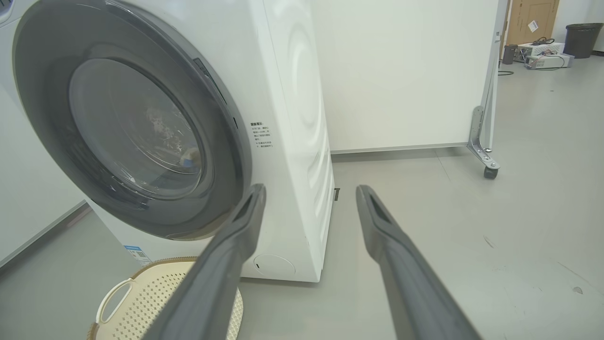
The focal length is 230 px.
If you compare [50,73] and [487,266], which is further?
[487,266]

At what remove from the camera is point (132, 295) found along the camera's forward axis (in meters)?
0.522

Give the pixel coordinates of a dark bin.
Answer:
[582,39]

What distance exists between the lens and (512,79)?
5.410 feet

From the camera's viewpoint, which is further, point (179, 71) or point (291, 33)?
point (291, 33)

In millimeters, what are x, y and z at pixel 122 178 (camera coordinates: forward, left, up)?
(496, 377, -24)

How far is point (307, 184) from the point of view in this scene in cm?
48.7

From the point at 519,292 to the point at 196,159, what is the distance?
73.6cm

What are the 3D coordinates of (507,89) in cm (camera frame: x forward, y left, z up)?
(147.5, -138.2, 51.0)

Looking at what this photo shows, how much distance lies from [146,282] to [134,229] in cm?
13.0

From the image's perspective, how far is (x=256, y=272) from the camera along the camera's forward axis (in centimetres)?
57.7

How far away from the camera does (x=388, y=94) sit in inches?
32.99

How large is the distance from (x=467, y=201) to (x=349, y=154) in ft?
1.701

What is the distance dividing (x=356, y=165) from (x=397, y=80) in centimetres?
37.6

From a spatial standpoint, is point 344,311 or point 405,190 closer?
point 344,311

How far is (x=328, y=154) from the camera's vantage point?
2.573 feet

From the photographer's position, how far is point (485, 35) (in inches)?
27.93

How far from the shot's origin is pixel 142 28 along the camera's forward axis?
291 mm
